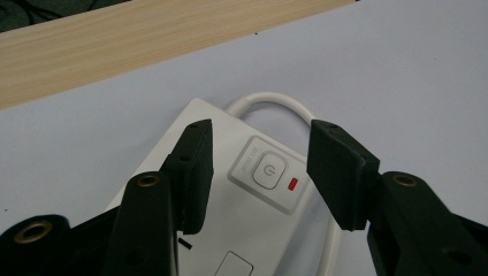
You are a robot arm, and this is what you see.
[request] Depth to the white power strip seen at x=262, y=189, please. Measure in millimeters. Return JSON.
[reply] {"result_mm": 127}
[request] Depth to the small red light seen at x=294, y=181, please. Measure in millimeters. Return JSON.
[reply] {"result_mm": 129}
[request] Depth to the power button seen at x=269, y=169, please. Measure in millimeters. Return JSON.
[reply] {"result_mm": 131}
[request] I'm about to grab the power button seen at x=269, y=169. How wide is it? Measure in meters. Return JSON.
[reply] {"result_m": 0.013}
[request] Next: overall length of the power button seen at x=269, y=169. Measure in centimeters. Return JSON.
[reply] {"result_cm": 1.8}
